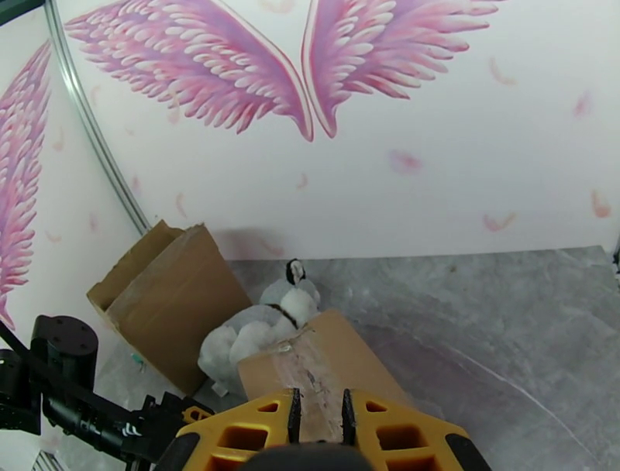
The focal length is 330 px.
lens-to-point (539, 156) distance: 43.0 centimeters.
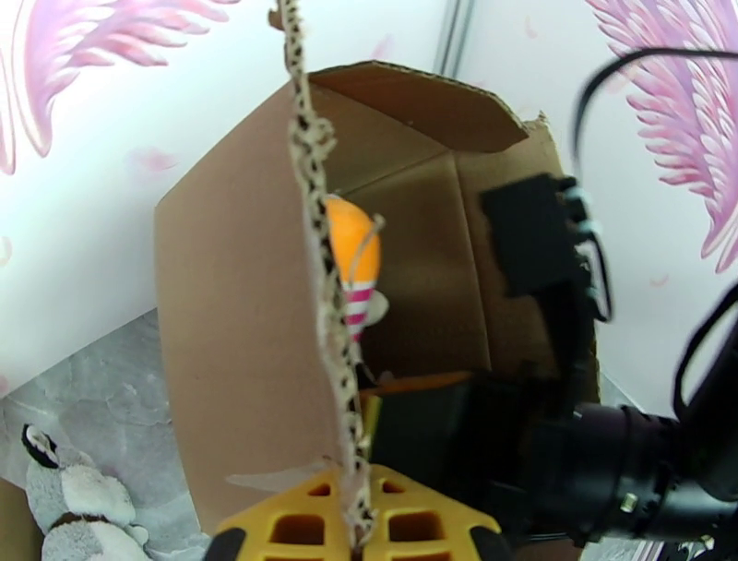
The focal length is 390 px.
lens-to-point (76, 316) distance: 38.0 centimeters.
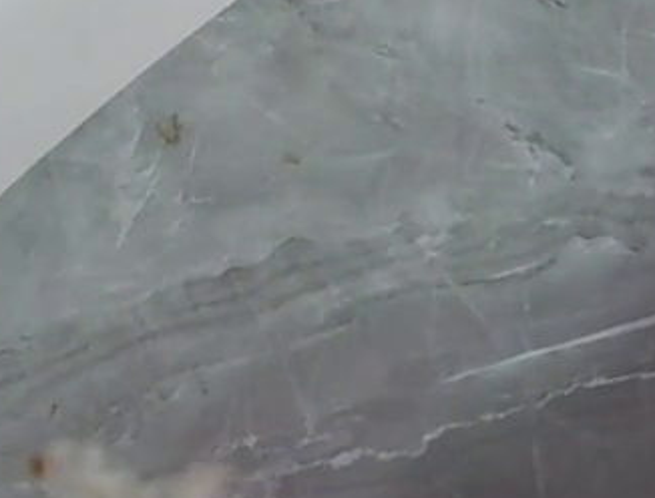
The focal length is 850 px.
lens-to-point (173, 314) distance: 31.5 centimeters.
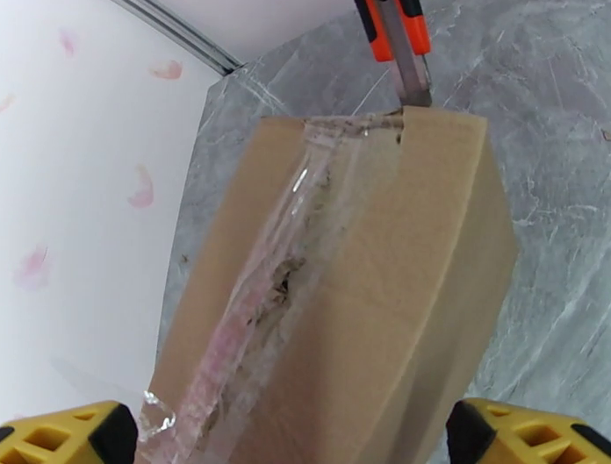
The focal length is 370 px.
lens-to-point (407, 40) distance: 15.6 centimeters.
